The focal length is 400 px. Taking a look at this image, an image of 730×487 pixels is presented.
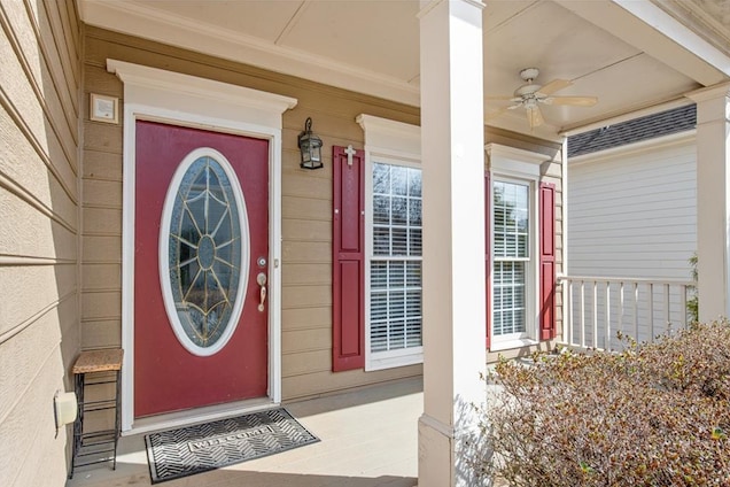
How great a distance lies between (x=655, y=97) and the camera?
3.92 metres

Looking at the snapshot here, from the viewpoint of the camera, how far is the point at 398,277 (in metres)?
3.71

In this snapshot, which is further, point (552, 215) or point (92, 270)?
point (552, 215)

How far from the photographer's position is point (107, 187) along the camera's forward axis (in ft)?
8.08

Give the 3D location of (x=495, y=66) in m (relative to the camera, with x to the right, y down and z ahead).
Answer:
(1.08, -1.47, 3.34)

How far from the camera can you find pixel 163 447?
2.30 meters

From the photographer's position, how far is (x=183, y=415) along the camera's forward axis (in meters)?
2.65

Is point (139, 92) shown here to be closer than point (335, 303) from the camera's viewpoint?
Yes

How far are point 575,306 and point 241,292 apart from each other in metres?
6.38

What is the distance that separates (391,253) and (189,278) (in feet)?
5.64

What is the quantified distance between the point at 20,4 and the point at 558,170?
5159 mm

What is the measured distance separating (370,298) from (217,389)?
4.56 feet

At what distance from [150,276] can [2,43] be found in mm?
1968

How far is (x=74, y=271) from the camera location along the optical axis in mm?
2157

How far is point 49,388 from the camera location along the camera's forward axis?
57.0 inches

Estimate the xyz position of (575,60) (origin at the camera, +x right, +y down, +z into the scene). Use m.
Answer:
(1.70, -1.48, 3.25)

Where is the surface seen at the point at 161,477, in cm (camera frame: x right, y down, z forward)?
(-103, 118, 202)

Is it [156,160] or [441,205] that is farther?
[156,160]

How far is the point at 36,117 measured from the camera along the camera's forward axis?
3.91ft

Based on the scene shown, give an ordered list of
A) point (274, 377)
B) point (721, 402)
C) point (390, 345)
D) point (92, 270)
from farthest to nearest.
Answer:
point (390, 345), point (274, 377), point (92, 270), point (721, 402)

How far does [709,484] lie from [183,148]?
3.00 metres

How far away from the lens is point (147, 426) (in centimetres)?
250

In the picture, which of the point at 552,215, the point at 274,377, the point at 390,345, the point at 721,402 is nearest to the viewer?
the point at 721,402
